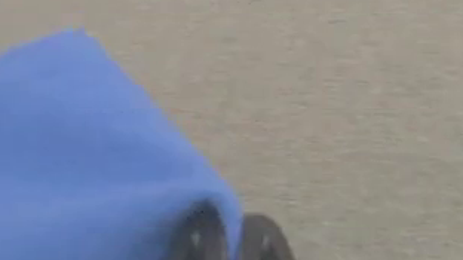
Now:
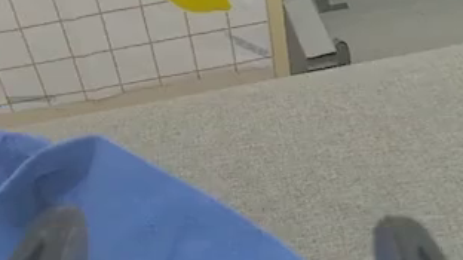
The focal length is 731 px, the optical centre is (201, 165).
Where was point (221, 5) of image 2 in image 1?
out of view
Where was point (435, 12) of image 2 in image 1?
out of view
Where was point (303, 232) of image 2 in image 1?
out of view
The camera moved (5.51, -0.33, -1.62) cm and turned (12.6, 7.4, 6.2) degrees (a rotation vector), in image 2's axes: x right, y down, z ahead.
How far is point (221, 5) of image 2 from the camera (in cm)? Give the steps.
In image 1: out of view, so can't triangulate
Estimated depth: about 86.8 cm
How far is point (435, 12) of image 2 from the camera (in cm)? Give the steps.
In image 1: out of view, so can't triangulate
Estimated depth: about 110.9 cm
